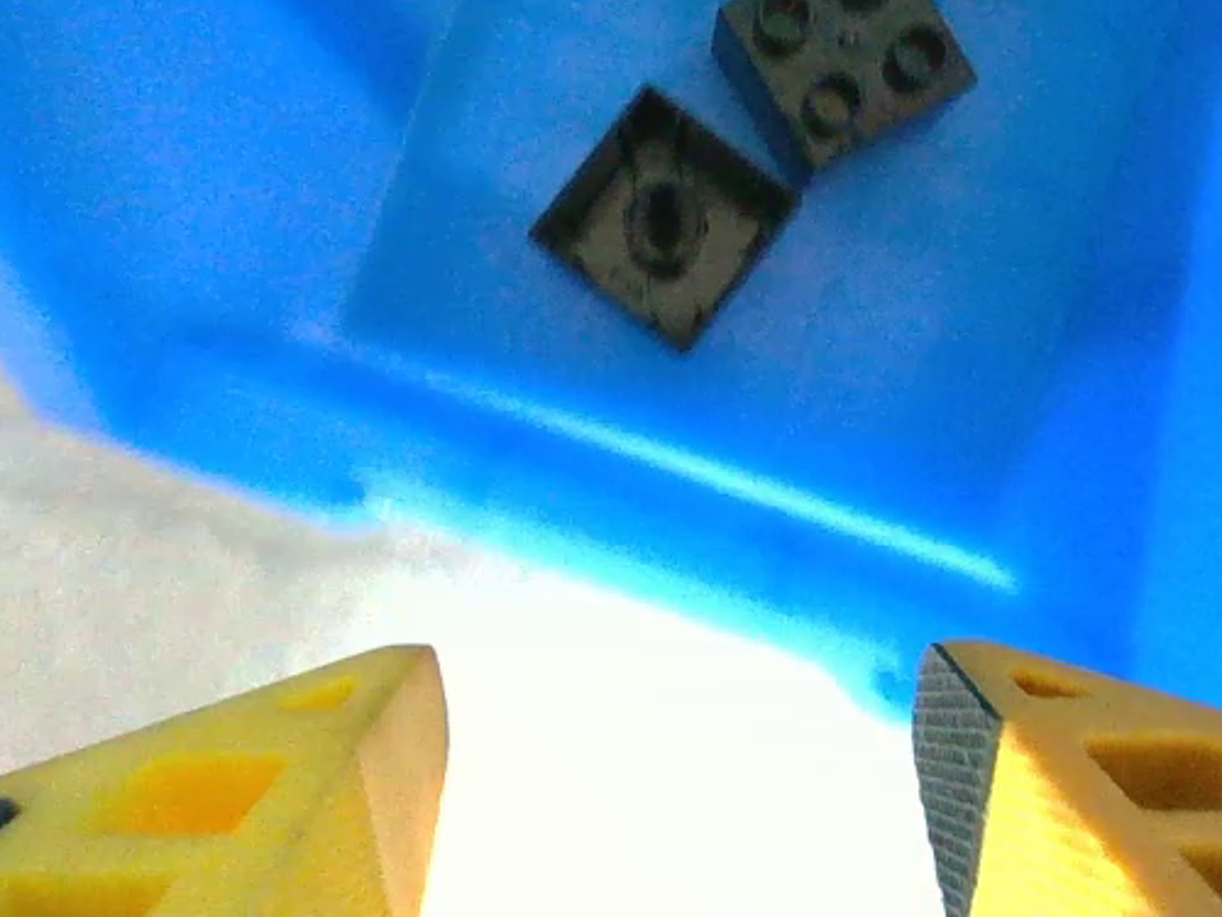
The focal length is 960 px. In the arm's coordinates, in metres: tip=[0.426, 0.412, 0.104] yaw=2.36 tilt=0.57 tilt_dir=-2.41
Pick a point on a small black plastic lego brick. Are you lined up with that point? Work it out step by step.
Small black plastic lego brick: pixel (665, 218)
Where the gripper would land: (674, 637)
Offset right in the image ≈ 0.001 m
Offset up in the image ≈ 0.062 m
Image right, in the arm's axes = (cos(yaw), sin(yaw)) = (cos(2.36), sin(2.36)) = (-0.710, 0.704)
Image up, in the arm's axes = (-sin(yaw), cos(yaw)) = (-0.704, -0.710)
Move = offset right · image right + offset up · image up = 0.001 · (-0.710, 0.704) + 0.062 · (-0.704, -0.710) = (-0.044, -0.043) m
New position = tip + move = (0.426, 0.412) + (-0.044, -0.043) = (0.382, 0.369) m
Distance to move = √((-0.044)² + (-0.043)²) = 0.062 m
Lined up (within 0.02 m)? 0.062 ≥ 0.02, so no
